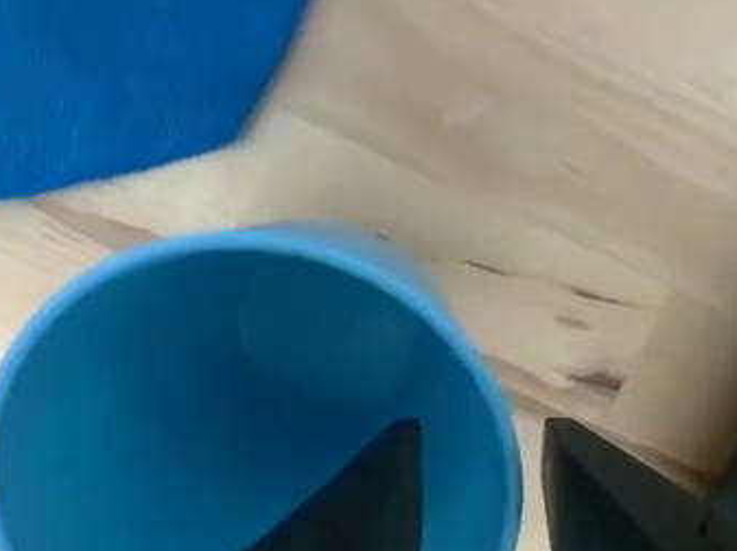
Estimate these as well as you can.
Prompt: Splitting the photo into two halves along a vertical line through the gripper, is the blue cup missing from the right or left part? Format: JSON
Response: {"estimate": "right"}

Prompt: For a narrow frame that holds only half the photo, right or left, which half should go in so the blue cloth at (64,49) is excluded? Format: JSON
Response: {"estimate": "right"}

